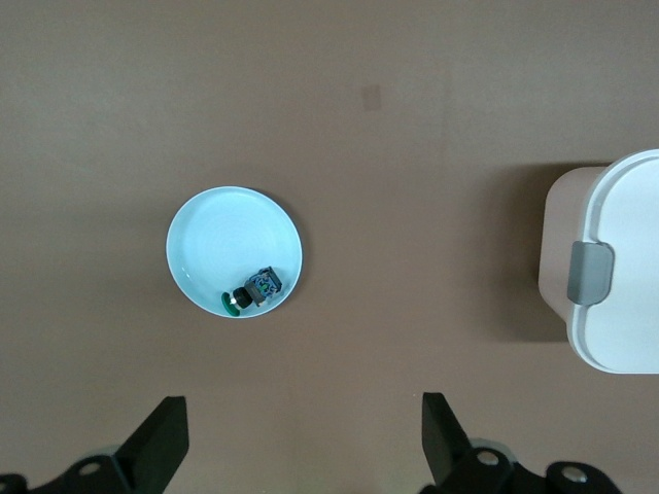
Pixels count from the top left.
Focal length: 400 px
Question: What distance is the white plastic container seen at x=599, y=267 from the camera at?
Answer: 398mm.

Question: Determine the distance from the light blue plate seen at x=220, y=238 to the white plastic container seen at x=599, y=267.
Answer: 450mm.

